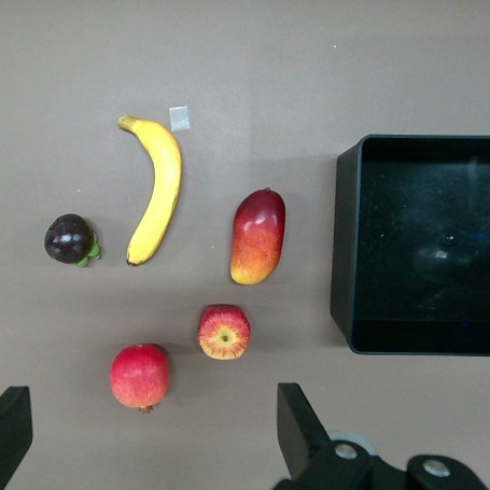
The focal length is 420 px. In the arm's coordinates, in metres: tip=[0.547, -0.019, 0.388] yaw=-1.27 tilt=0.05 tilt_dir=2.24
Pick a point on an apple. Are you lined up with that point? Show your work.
Apple: at (224, 323)
Where the gripper would land: (191, 250)
Gap right in the picture ~ 0.041 m
Gap up in the picture ~ -0.080 m
Picture right, in the arm's axes = (cos(yaw), sin(yaw)) = (cos(-1.27), sin(-1.27)) = (0.296, -0.955)
Picture up, in the arm's axes = (-sin(yaw), cos(yaw)) = (0.955, 0.296)
Move = gap right * picture right + gap up * picture up = 0.041 * (0.296, -0.955) + (-0.080) * (0.955, 0.296) = (-0.064, -0.063) m
New position = tip + move = (0.547, -0.019) + (-0.064, -0.063) = (0.483, -0.082) m
Distance to move = sqrt((-0.064)**2 + (-0.063)**2) = 0.090 m
Lined up (within 0.02 m)? 0.090 >= 0.02, so no
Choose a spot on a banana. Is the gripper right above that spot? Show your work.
Banana: at (154, 137)
Where the gripper would land: (191, 250)
Gap right in the picture ~ -0.042 m
Gap up in the picture ~ 0.146 m
Picture right, in the arm's axes = (cos(yaw), sin(yaw)) = (cos(-1.27), sin(-1.27)) = (0.296, -0.955)
Picture up, in the arm's axes = (-sin(yaw), cos(yaw)) = (0.955, 0.296)
Move = gap right * picture right + gap up * picture up = -0.042 * (0.296, -0.955) + 0.146 * (0.955, 0.296) = (0.127, 0.083) m
New position = tip + move = (0.547, -0.019) + (0.127, 0.083) = (0.674, 0.064) m
Distance to move = sqrt(0.127**2 + 0.083**2) = 0.152 m
Lined up (within 0.02 m)? 0.152 >= 0.02, so no
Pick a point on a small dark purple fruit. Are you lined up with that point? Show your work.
Small dark purple fruit: at (70, 242)
Where the gripper would land: (191, 250)
Gap right in the picture ~ -0.145 m
Gap up in the picture ~ 0.020 m
Picture right, in the arm's axes = (cos(yaw), sin(yaw)) = (cos(-1.27), sin(-1.27)) = (0.296, -0.955)
Picture up, in the arm's axes = (-sin(yaw), cos(yaw)) = (0.955, 0.296)
Move = gap right * picture right + gap up * picture up = -0.145 * (0.296, -0.955) + 0.020 * (0.955, 0.296) = (-0.024, 0.144) m
New position = tip + move = (0.547, -0.019) + (-0.024, 0.144) = (0.523, 0.125) m
Distance to move = sqrt((-0.024)**2 + 0.144**2) = 0.146 m
Lined up (within 0.02 m)? 0.146 >= 0.02, so no
